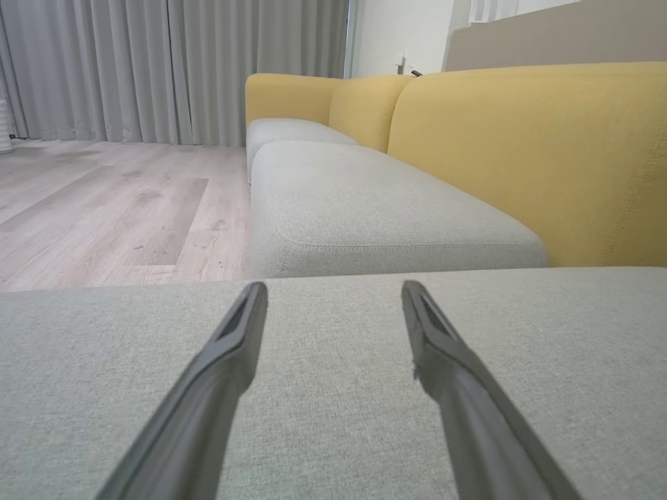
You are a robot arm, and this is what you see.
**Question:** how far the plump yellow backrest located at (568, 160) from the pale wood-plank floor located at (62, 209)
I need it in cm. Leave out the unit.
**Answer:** 182.9

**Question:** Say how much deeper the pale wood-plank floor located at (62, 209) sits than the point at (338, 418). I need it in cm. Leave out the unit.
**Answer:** 126.2

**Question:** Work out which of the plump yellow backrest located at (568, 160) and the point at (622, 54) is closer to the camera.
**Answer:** plump yellow backrest located at (568, 160)

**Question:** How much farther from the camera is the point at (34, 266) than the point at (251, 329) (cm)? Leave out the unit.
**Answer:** 92.6

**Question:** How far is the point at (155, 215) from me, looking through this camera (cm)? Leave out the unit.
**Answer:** 147.8

